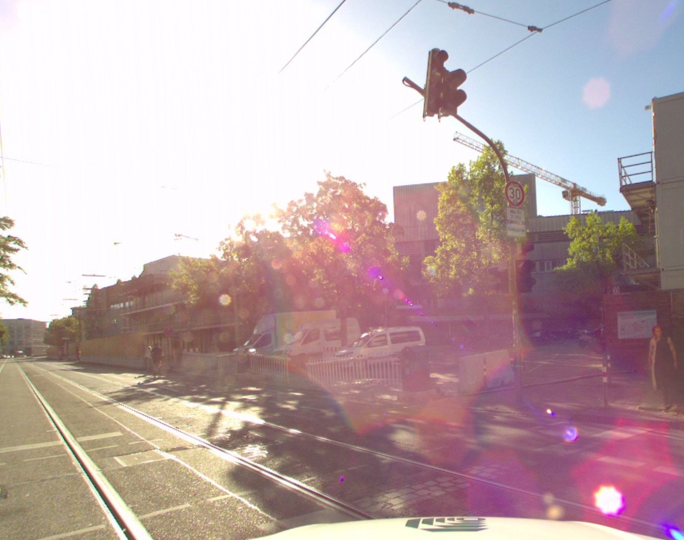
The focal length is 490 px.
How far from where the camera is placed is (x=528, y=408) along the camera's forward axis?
943 centimetres

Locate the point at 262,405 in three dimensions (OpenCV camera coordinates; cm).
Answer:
(-197, 352, 1317)

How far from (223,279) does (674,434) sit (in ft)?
108

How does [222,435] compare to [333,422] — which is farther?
[333,422]

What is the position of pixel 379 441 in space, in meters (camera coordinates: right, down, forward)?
(0.58, 2.57, 7.25)

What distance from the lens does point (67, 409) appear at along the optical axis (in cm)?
1537

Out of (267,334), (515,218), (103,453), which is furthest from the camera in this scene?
(267,334)

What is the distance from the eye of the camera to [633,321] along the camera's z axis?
13.8 m

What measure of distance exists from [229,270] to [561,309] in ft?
114

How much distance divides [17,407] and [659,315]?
20026 mm

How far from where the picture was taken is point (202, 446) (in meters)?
8.02

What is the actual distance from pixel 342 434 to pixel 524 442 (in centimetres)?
308

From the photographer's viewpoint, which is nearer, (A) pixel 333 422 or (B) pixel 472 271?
(A) pixel 333 422

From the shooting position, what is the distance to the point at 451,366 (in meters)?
20.7

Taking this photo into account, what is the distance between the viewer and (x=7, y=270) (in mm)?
43164

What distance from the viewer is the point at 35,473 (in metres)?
7.16

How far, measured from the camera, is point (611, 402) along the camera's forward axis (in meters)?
8.35

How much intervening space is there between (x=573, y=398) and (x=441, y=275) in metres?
27.5

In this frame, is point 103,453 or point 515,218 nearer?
point 103,453

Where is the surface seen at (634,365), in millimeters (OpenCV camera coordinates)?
(9102, 2867, 13621)

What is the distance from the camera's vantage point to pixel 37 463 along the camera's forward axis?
7784 millimetres

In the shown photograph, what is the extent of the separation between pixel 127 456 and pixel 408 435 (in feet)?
13.7

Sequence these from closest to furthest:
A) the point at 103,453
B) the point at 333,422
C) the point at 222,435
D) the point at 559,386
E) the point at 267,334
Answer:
the point at 103,453
the point at 222,435
the point at 333,422
the point at 559,386
the point at 267,334
